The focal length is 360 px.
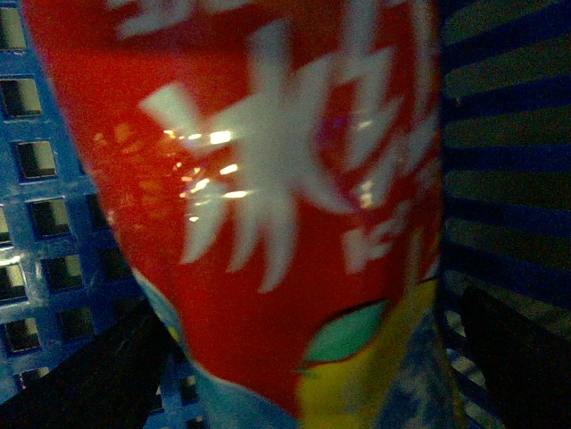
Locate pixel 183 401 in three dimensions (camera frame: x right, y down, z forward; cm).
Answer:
(-3.0, 5.3, 10.2)

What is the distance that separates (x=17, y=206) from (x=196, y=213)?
0.053 meters

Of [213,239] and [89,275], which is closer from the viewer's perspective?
[213,239]

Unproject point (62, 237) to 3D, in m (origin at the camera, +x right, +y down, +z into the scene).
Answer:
(-0.056, 0.005, 0.089)

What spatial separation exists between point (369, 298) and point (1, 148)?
3.49 inches

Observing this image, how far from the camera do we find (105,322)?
94 mm

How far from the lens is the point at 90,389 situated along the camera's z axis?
0.065 meters

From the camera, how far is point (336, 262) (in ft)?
0.219

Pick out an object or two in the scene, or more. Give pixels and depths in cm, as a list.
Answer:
- drink [268,179]: 6.3 cm

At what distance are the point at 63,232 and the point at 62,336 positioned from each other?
0.027 m

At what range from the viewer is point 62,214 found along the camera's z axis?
0.088m

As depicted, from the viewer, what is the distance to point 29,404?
60mm

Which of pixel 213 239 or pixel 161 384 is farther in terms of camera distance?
pixel 161 384

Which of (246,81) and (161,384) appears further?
(161,384)

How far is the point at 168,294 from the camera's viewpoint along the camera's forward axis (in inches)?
2.77

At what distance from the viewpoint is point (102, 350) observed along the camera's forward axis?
0.072 metres

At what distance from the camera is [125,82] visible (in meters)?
0.061

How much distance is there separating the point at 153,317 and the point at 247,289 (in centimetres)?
3.4
